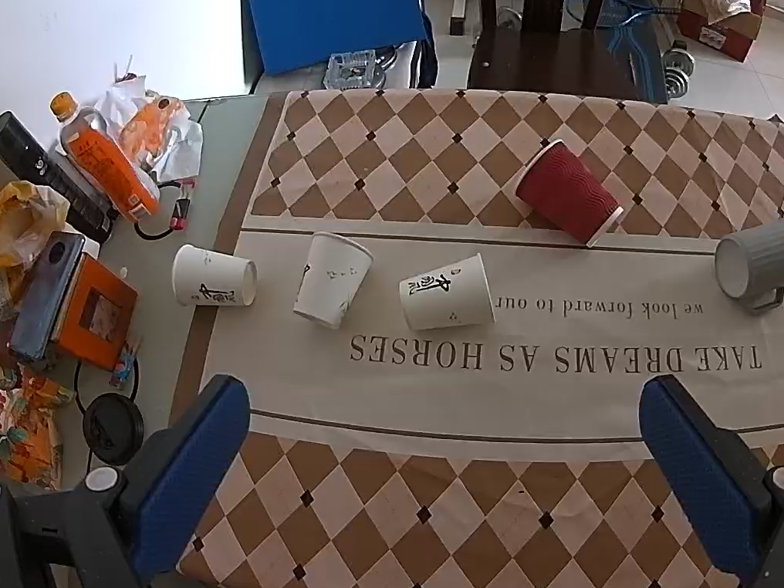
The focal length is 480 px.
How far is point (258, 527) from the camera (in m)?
0.410
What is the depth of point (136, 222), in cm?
60.9
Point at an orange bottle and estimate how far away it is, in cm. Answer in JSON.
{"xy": [97, 153], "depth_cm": 47.7}
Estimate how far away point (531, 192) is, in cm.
54.4
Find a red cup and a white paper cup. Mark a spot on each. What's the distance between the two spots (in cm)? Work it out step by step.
Red cup: at (560, 187), depth ~ 52.4 cm
White paper cup: at (337, 264), depth ~ 49.4 cm
Offset across the image ~ 25.9 cm
Depth offset = 52.4 - 49.4 = 3.0 cm
Straight-line distance = sqrt(offset across the image**2 + depth offset**2) = sqrt(25.9**2 + 3.0**2) = 26.1 cm
